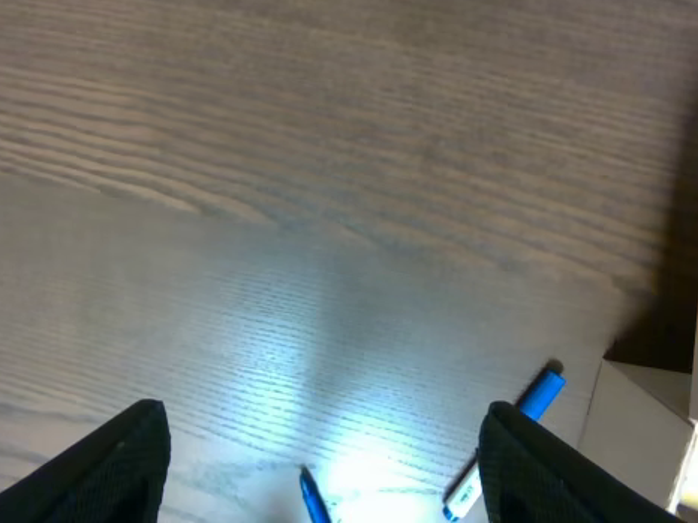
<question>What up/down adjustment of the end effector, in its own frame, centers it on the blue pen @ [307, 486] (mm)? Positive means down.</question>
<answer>263</answer>
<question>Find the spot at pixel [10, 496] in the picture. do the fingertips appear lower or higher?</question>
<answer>higher</answer>
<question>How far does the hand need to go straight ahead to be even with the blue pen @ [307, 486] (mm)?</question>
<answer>194</answer>
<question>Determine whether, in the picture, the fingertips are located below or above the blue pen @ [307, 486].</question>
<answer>above</answer>
